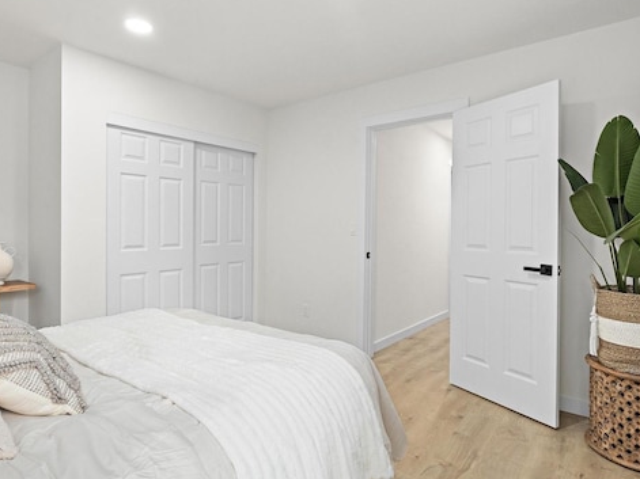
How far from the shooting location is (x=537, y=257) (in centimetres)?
269

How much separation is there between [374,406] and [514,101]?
224cm

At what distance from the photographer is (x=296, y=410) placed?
1.30 metres

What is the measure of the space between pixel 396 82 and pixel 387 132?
818mm

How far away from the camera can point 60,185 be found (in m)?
2.94

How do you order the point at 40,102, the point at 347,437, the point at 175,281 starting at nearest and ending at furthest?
the point at 347,437
the point at 40,102
the point at 175,281

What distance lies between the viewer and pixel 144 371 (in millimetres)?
1483

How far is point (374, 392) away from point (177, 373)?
75cm

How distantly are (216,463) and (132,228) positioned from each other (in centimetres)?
275

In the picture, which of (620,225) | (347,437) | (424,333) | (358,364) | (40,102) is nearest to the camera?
(347,437)

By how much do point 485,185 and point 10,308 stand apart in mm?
3726

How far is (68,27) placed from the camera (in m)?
2.68

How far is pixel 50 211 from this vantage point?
9.92 feet

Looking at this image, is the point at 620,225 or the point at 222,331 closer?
the point at 222,331

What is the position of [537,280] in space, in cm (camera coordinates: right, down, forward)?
(139, 26, 270)

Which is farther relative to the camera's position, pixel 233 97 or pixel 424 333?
pixel 424 333

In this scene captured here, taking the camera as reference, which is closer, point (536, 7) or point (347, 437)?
point (347, 437)

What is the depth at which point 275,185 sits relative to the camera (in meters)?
4.55

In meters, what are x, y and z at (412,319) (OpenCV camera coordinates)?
(1.08, 0.93, 4.95)

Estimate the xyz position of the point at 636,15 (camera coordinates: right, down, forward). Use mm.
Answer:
(1903, -1349, 2489)

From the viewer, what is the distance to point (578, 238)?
2734mm

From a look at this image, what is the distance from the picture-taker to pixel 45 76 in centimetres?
309

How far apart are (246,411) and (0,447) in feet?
1.87
